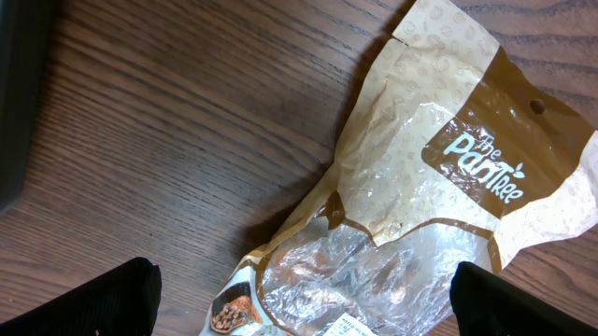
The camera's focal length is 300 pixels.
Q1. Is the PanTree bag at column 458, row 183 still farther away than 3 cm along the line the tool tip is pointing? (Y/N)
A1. Y

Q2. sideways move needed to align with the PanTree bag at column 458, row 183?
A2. About 3.1 in right, I think.

